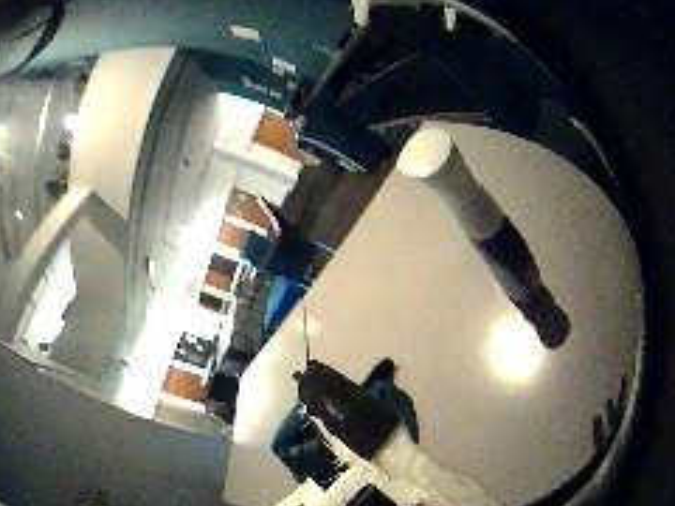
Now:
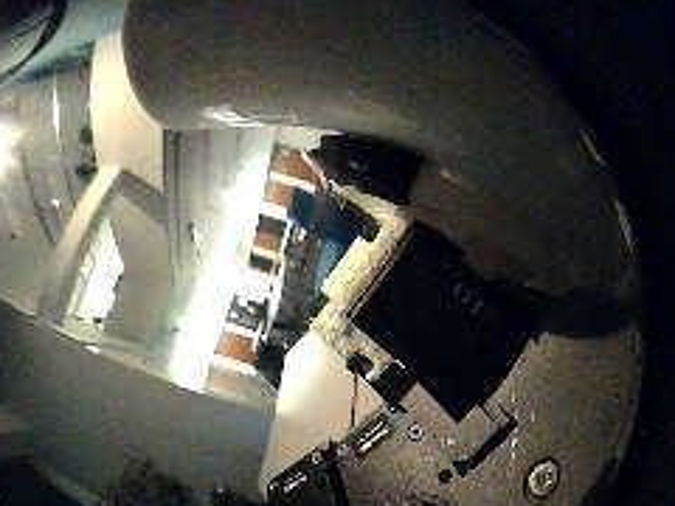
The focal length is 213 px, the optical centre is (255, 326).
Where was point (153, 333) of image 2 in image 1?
[100, 363]
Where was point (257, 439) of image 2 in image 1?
[213, 466]
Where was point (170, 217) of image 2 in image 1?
[130, 247]
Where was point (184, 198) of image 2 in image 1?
[145, 230]
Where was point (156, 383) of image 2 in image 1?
[109, 410]
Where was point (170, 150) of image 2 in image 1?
[139, 182]
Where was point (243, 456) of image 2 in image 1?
[199, 484]
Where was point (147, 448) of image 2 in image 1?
[100, 478]
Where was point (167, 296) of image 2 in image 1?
[118, 326]
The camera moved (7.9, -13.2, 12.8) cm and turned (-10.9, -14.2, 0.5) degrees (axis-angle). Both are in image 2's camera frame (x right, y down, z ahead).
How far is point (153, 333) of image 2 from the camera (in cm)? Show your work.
In image 1: (100, 363)
Lens distortion: too large to triangulate
Depth ≈ 404.7 cm
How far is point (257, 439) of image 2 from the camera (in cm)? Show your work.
In image 1: (213, 466)
Lens distortion: too large to triangulate
Depth ≈ 212.8 cm
